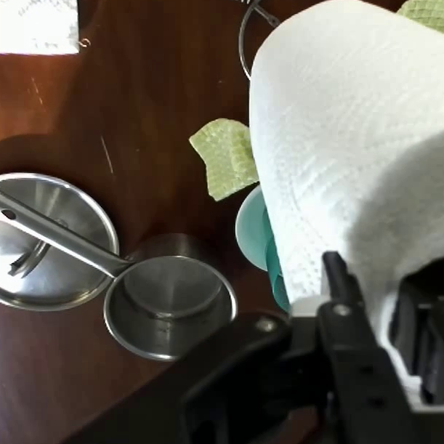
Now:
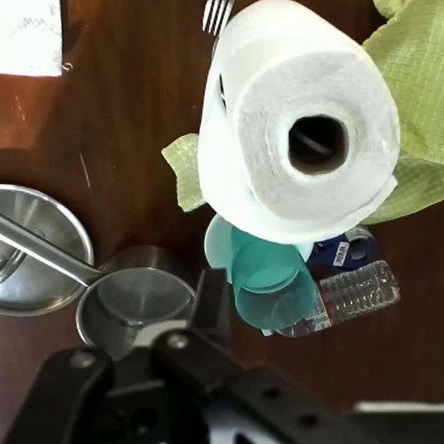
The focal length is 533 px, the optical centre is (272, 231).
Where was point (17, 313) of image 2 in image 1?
[42, 308]
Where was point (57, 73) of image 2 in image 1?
[74, 50]
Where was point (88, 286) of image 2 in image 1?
[115, 277]
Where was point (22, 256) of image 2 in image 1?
[46, 247]
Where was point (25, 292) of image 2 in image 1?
[50, 286]
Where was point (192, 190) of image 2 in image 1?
[223, 177]
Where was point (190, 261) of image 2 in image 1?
[219, 249]
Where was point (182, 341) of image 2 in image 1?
on the gripper
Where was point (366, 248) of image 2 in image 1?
hidden
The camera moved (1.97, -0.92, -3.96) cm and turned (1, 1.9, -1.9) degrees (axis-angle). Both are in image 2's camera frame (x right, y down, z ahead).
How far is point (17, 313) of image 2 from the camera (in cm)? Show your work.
Same point in image 1: (42, 308)
Lens distortion: small
With the camera's turn undone = (42, 308) rotated by (-1, -1.9, 1.9) degrees = (17, 311)
Parallax in y = 311 − 313 = -2 px, too small to triangulate
Estimated depth ≈ 69.4 cm
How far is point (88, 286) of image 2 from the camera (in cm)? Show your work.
Same point in image 1: (115, 277)
Lens distortion: small
With the camera's turn undone = (115, 277) rotated by (-1, -1.9, 1.9) degrees = (94, 281)
Parallax in x = 94 − 88 = 6 px, too small to triangulate
Estimated depth ≈ 61.8 cm
